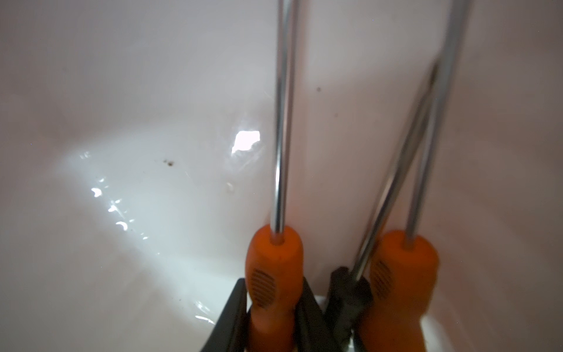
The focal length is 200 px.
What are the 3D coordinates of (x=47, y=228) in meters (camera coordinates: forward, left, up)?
(0.078, 0.091, -0.020)

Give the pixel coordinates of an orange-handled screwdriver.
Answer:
(276,259)

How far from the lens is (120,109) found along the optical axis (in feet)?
0.234

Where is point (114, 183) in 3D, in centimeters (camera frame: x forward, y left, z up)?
(8.7, 7.0, -0.3)

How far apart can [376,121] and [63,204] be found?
12.4 centimetres

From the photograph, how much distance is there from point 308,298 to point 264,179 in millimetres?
47

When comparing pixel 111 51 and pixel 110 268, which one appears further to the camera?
pixel 110 268

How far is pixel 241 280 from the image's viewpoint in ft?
0.279

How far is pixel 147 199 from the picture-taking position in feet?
0.291

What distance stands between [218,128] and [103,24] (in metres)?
0.043

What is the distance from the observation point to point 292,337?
7.8cm

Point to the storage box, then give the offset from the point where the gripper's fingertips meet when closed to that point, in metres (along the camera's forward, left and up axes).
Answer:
(137, 91), offset (-0.028, 0.048, 0.078)

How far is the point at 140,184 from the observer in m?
0.085

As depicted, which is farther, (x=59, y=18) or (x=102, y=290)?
(x=102, y=290)

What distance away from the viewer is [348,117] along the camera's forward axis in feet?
0.209

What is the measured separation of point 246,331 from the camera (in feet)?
0.263

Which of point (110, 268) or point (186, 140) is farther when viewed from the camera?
point (110, 268)

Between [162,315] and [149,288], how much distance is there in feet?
0.064

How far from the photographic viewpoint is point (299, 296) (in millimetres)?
76
